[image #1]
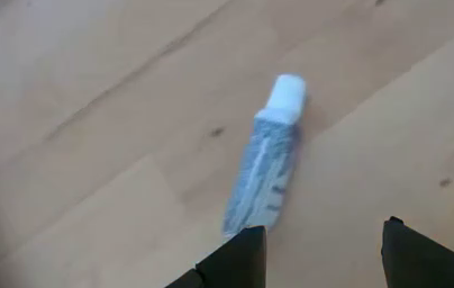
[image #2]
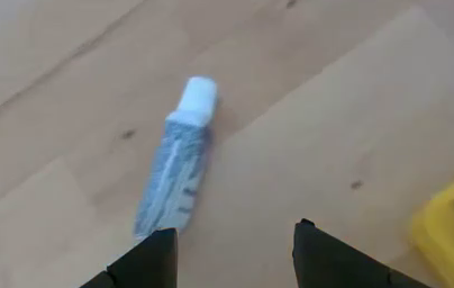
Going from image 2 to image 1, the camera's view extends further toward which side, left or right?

left

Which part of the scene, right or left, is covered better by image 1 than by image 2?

left

